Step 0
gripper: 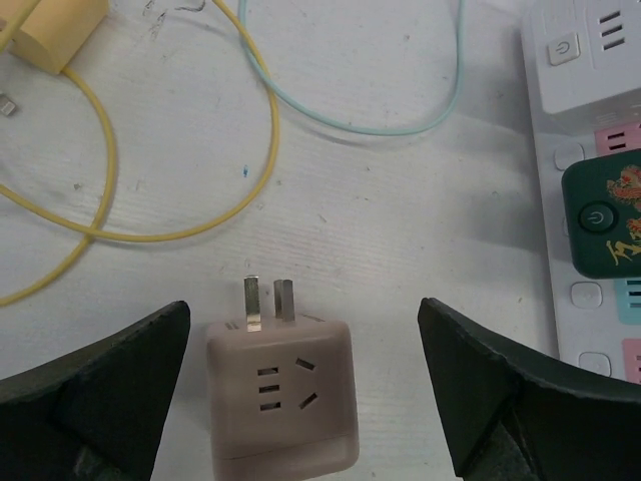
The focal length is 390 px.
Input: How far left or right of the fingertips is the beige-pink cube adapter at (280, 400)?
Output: 0.9 cm to the left
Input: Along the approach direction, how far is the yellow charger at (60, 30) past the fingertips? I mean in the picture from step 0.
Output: 9.6 cm
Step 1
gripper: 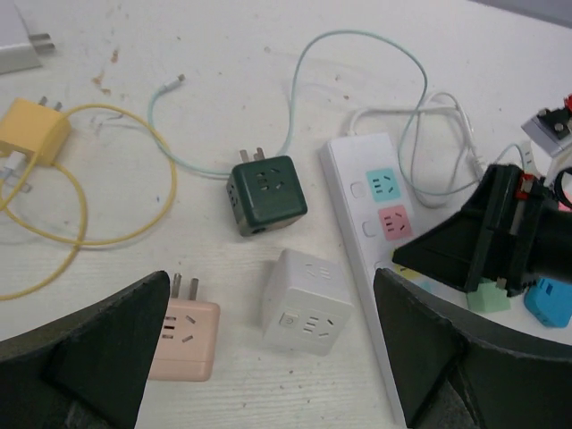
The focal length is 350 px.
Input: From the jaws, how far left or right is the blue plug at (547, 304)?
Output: 31.9 cm to the right
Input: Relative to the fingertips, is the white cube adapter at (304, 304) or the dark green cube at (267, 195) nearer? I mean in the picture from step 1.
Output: The white cube adapter
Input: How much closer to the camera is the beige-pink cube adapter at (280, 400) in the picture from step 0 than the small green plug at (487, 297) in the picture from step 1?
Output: 24.1 cm
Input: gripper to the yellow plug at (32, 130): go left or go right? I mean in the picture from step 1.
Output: Left
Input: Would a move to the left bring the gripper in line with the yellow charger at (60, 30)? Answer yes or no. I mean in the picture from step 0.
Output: Yes
